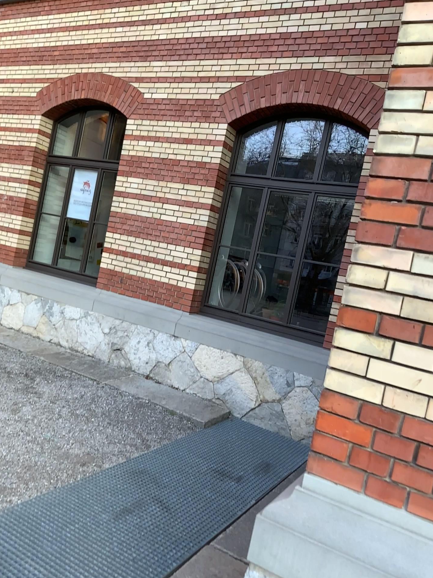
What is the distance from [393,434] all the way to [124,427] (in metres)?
3.34

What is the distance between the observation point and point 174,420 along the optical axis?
4.82 m

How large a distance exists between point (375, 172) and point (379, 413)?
2.48ft

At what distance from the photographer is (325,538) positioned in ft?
4.84

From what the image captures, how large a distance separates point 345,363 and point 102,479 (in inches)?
96.5

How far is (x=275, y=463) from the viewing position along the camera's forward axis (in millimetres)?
4266

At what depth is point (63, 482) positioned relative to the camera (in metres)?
3.27

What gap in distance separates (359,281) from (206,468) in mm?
2863

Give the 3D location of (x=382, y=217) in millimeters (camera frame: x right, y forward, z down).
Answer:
(523, 1524, -225)

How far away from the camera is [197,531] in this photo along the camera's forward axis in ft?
9.75

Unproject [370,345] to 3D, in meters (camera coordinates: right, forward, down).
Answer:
(0.49, 1.53, 0.18)

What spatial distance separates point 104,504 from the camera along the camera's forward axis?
307 centimetres

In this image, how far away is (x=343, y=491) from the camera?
1.54 meters

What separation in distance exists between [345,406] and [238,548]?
1.74 meters

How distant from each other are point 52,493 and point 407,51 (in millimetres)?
3070

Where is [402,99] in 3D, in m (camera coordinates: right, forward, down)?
(0.59, 1.52, -0.60)

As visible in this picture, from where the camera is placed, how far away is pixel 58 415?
14.2 feet

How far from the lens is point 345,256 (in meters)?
1.60
